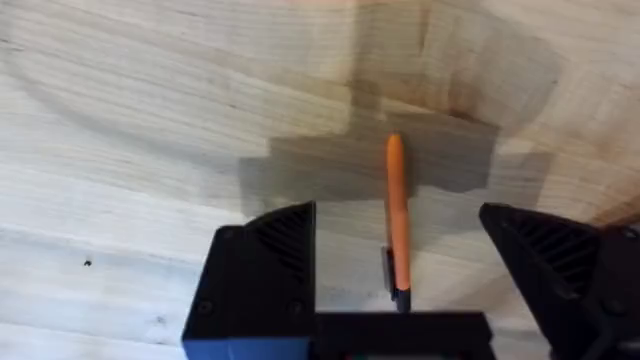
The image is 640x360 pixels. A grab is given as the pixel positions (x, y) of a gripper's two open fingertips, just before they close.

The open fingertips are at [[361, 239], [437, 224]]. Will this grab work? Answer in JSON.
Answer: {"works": true}

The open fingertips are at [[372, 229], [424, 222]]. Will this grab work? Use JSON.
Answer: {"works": true}

